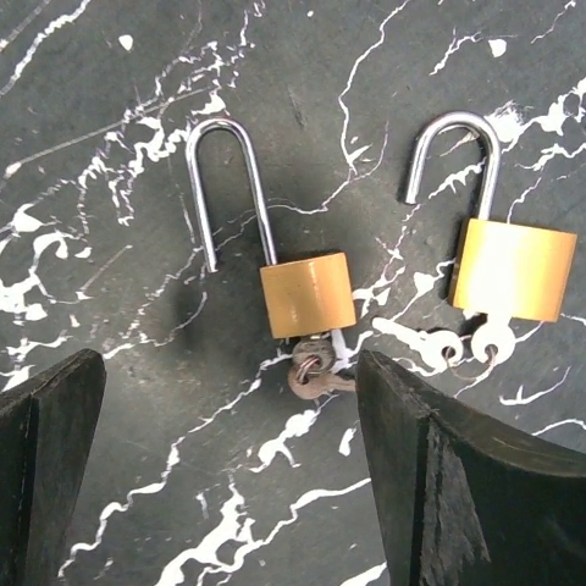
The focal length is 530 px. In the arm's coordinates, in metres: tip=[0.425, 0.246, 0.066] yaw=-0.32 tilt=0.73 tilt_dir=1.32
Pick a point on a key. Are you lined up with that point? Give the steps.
Key: pixel (324, 383)
Going straight down, the gripper lands at: (240, 326)
Error right in the picture ≈ 0.030 m
Error up in the picture ≈ -0.022 m
Picture right, in the arm's axes = (cos(yaw), sin(yaw)) = (cos(-0.32), sin(-0.32)) = (0.949, -0.315)
Picture up, in the arm's axes = (-sin(yaw), cos(yaw)) = (0.315, 0.949)
Move = error right × picture right + error up × picture up = 0.030 × (0.949, -0.315) + (-0.022) × (0.315, 0.949) = (0.022, -0.030) m
Goal = tip + move = (0.425, 0.246) + (0.022, -0.030) = (0.447, 0.216) m
Length of the move = √(0.022² + (-0.030)²) = 0.037 m
Lined up (within 0.02 m)? 0.037 ≥ 0.02, so no
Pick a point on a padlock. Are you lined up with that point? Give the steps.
Padlock: pixel (305, 286)
Going straight down, the gripper lands at: (240, 326)
Error right in the picture ≈ 0.023 m
Error up in the picture ≈ 0.017 m
Picture right, in the arm's axes = (cos(yaw), sin(yaw)) = (cos(-0.32), sin(-0.32)) = (0.949, -0.315)
Picture up, in the arm's axes = (-sin(yaw), cos(yaw)) = (0.315, 0.949)
Move = error right × picture right + error up × picture up = 0.023 × (0.949, -0.315) + 0.017 × (0.315, 0.949) = (0.027, 0.009) m
Goal = tip + move = (0.425, 0.246) + (0.027, 0.009) = (0.452, 0.255) m
Length of the move = √(0.027² + 0.009²) = 0.028 m
Lined up (within 0.02 m)? 0.028 ≥ 0.02, so no
